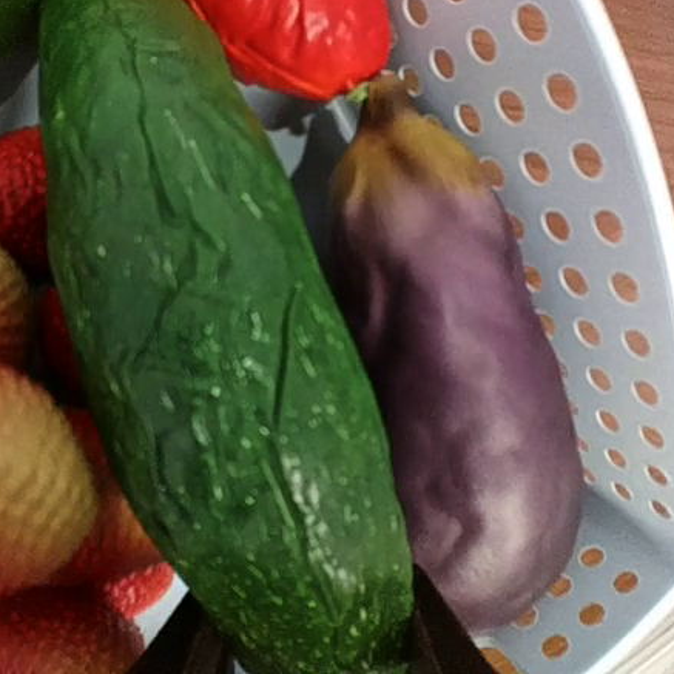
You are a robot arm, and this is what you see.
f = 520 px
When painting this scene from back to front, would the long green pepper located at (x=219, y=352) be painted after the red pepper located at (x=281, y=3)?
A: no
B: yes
B: yes
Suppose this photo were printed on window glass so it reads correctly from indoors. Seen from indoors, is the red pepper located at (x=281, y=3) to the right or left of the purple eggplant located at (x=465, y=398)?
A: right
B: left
B: left
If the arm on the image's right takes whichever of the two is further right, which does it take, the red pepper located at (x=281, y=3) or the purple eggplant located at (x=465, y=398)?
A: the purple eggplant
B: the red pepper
A: the purple eggplant
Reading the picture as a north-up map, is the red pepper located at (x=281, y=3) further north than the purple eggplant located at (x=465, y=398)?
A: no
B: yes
B: yes
